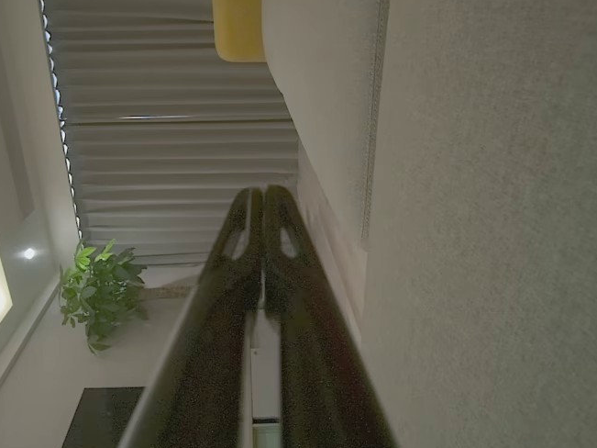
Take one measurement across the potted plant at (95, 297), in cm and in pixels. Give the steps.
Real span: about 58.9 cm
Opposite edges: (59, 301), (140, 293)
Apparent span = sqrt((140 - 59)^2 + (301 - 293)^2) = 81 px
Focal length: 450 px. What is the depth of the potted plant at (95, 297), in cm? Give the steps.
Depth = focal length * real span / apparent span = 450 * 58.9 / 81 = 327.2 cm
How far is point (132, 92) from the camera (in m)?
3.74
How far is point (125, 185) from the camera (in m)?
4.01
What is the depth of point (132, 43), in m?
3.60
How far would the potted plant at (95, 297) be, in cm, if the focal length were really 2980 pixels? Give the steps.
Depth = focal length * real span / apparent span = 2980 * 58.9 / 81 = 2166.9 cm
